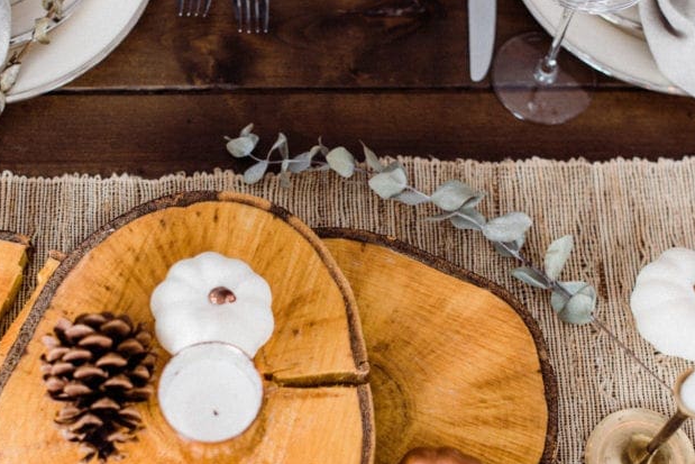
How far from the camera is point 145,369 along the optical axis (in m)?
0.70

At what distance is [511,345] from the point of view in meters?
0.83

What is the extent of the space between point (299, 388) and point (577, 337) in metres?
0.31

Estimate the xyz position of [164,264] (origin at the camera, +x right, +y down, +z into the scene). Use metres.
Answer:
(-0.15, 0.03, 0.76)

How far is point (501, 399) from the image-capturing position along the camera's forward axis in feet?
2.67

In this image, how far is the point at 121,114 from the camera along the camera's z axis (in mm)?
947

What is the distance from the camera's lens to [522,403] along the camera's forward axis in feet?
2.67

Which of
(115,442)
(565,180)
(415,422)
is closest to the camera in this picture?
(115,442)

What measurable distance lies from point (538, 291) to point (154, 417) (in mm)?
405

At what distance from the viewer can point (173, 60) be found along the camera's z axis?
0.96m

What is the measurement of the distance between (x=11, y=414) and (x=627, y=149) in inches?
25.2

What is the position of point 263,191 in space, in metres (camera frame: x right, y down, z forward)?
(-0.08, -0.04, 0.94)

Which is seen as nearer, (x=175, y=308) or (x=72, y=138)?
(x=175, y=308)

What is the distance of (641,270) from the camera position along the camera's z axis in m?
0.91

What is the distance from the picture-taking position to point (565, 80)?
0.98 metres

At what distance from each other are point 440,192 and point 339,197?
0.36ft

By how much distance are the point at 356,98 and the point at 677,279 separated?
0.36 m

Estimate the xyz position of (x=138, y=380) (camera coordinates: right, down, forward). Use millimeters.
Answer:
(-153, 109, 693)

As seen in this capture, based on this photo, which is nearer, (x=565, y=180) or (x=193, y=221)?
(x=193, y=221)

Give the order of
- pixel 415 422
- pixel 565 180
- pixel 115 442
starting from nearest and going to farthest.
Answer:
pixel 115 442, pixel 415 422, pixel 565 180

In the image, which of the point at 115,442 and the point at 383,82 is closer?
the point at 115,442

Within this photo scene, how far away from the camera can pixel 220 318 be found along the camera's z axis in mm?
706

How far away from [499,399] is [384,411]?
0.10 m
